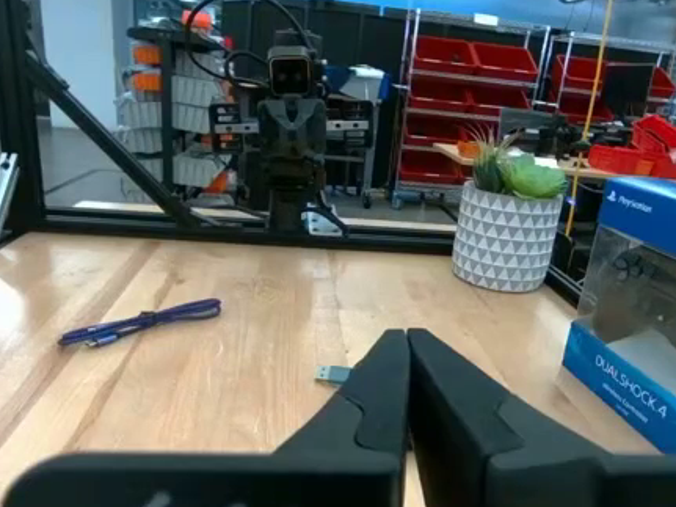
- Distance of the spot at pixel <476, 109> from the lens?
- I'd say 4.21m.
- Is the spot at pixel <518, 63> out past 6m from the camera? (Y/N)
- N.
- How far away does the spot at pixel <460, 90> sit from the point where this was shot?
- Estimated at 4.21m.
- What's the camera depth reading for the spot at pixel <174, 355>?
- That's 0.44m.
- Guess how far the spot at pixel <556, 46> is from the lens.
- Maybe 4.44m.
